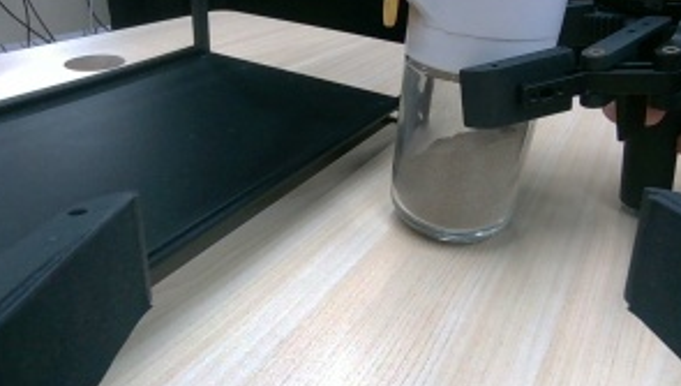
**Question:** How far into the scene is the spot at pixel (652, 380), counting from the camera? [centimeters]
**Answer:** 18.1 cm

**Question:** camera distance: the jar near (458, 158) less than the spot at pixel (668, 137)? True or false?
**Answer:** True

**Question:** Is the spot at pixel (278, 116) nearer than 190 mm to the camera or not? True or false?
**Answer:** False

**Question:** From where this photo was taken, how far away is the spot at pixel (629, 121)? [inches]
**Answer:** 8.4 in

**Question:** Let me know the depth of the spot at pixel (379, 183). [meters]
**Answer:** 0.291 m

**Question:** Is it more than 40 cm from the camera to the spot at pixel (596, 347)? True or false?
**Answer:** False

